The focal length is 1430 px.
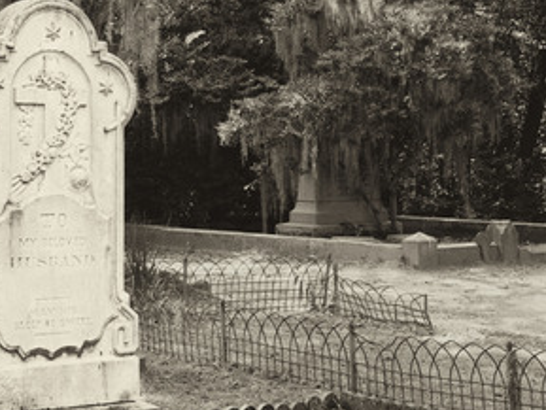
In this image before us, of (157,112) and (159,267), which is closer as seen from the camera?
(159,267)

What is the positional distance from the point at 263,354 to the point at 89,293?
531cm

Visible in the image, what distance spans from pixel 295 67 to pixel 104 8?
7521 millimetres

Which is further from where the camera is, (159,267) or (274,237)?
(274,237)

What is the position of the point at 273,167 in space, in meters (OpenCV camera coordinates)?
(0.00, -0.66, 25.04)

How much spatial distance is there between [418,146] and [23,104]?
17.7 metres

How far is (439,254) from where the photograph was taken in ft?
70.7

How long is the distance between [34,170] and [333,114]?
16.7 meters

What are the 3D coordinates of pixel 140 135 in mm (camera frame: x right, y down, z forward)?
(-2665, -1421, 29380)

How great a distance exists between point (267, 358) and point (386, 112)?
1205 cm

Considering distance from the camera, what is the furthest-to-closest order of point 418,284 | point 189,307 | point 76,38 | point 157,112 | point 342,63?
point 157,112
point 342,63
point 418,284
point 189,307
point 76,38

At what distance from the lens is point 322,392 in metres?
10.5

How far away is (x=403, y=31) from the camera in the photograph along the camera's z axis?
77.1ft

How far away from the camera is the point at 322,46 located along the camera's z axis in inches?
985

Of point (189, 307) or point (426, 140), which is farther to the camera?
point (426, 140)

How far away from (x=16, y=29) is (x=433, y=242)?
14.4 meters

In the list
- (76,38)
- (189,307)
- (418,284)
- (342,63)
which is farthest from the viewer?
(342,63)

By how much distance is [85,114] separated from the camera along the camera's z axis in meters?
7.63

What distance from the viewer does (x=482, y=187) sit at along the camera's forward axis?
30.8m

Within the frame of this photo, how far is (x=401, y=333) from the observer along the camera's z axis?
14080 mm

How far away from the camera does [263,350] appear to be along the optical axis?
1310 cm

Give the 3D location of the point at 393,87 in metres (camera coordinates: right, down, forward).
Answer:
(2.03, -1.97, 23.97)

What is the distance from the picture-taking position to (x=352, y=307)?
1608 cm
